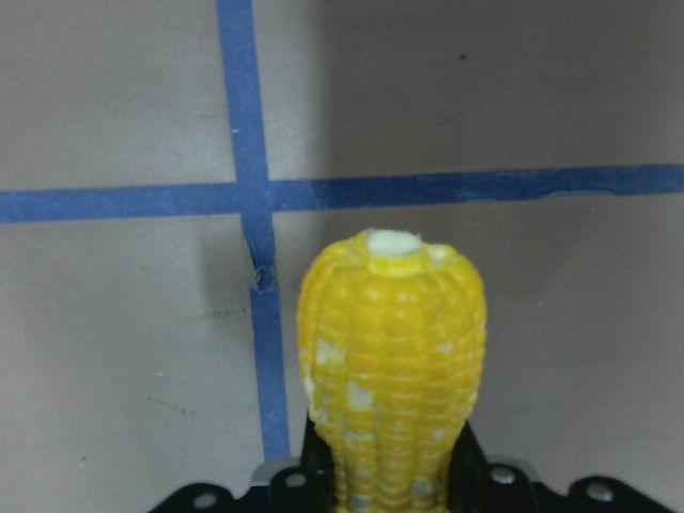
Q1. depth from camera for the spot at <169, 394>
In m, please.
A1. around 0.180 metres

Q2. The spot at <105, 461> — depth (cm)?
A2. around 18.7 centimetres

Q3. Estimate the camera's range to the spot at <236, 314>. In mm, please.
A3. around 171 millimetres

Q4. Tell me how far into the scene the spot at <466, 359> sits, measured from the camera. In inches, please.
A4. around 4.6 inches

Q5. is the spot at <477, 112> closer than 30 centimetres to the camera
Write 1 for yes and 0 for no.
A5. 1

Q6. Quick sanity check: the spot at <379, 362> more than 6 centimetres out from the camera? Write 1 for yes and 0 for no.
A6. 1

